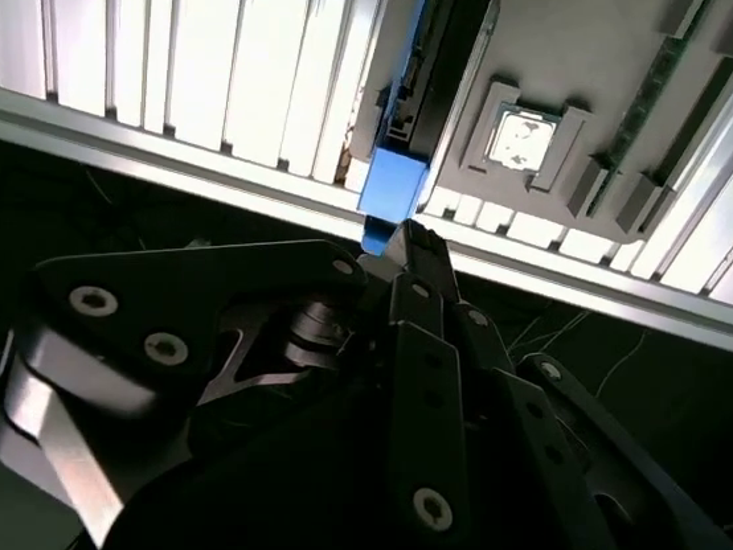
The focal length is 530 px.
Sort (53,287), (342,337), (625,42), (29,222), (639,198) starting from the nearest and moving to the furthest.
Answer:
(53,287), (342,337), (625,42), (639,198), (29,222)

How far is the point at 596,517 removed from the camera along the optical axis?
7.5 centimetres

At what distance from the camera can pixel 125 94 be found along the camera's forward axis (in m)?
0.346

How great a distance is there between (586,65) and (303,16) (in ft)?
0.553

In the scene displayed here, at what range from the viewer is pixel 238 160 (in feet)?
1.188

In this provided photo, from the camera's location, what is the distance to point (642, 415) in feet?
5.093

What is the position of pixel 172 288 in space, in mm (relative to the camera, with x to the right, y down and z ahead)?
(-31, 2, 85)

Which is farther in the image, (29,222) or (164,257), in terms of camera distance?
(29,222)

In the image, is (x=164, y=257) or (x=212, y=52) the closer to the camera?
(x=164, y=257)

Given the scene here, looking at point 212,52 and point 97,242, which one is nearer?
point 212,52

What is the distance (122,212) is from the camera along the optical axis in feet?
4.337

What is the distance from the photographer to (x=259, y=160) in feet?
1.183

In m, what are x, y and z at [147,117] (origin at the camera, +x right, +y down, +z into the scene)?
(-0.146, -0.106, 0.352)

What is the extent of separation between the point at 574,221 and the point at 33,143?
376 mm

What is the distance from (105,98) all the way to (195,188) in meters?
0.079

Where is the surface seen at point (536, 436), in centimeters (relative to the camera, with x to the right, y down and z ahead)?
(2.8, 2.7, 8.6)

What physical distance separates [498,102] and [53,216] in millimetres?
1355

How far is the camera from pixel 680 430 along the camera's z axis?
1566 millimetres

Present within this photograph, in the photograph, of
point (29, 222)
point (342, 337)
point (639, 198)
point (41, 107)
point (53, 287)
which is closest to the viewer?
point (53, 287)

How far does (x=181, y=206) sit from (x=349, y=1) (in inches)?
42.88

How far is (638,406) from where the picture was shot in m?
1.533

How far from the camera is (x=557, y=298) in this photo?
39.4 centimetres

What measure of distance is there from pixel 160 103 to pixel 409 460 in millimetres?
340
